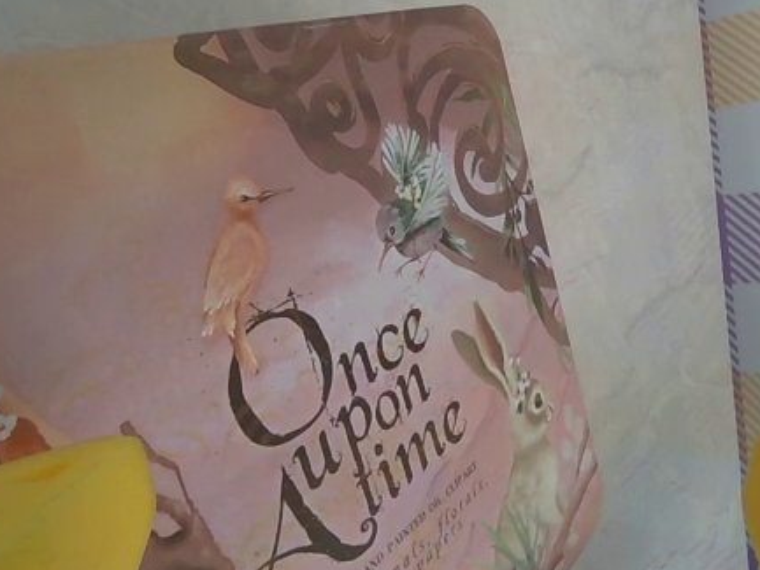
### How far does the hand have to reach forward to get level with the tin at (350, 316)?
2.4 in

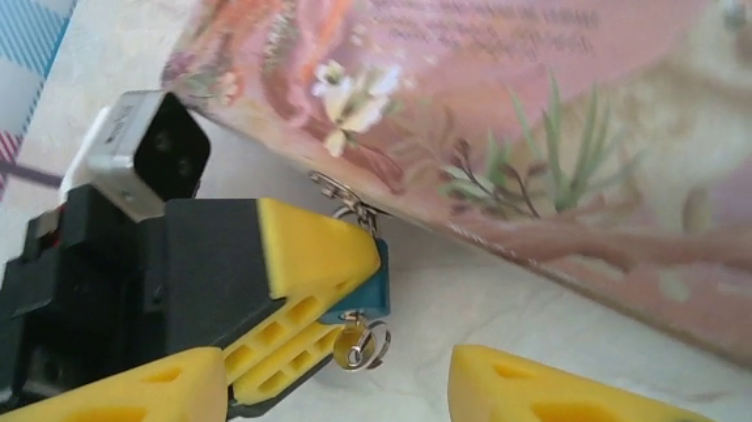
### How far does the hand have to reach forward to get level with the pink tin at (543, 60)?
2.1 in

